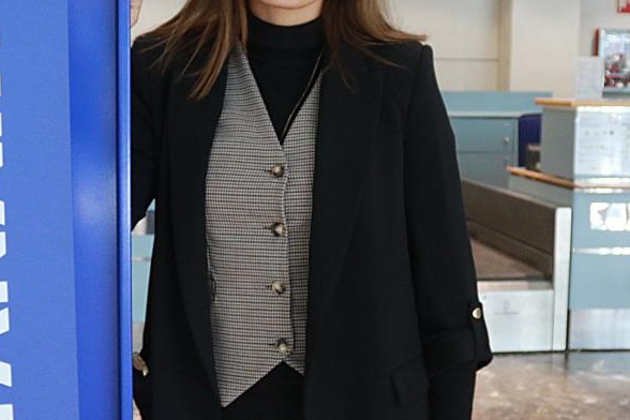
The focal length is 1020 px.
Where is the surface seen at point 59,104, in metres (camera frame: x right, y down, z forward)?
(-0.27, -0.11, 1.07)

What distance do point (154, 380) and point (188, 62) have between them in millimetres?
387

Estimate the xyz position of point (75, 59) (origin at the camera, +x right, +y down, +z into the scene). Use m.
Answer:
(-0.25, -0.16, 1.07)

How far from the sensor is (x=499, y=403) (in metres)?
4.07

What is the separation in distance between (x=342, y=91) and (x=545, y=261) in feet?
12.3

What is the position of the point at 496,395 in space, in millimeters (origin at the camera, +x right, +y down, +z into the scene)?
(730, 748, 4170)

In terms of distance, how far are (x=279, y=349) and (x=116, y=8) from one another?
17.4 inches

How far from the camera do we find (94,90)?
108 cm

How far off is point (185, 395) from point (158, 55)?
0.42 meters

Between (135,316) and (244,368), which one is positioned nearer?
(244,368)

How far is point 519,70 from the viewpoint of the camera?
8.23 meters

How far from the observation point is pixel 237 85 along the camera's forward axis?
125cm

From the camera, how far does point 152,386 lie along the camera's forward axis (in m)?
1.23

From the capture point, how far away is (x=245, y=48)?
1.27 metres

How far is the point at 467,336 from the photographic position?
4.01 ft

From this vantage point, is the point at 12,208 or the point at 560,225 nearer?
the point at 12,208

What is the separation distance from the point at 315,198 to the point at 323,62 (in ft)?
0.59

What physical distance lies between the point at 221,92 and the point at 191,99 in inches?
1.5

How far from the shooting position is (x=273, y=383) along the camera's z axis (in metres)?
1.25

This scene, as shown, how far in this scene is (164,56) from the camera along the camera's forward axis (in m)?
1.25

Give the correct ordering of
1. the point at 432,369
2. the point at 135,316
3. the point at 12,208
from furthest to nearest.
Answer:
the point at 135,316 > the point at 432,369 > the point at 12,208

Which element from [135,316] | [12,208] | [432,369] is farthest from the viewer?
[135,316]

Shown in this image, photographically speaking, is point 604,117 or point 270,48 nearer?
point 270,48
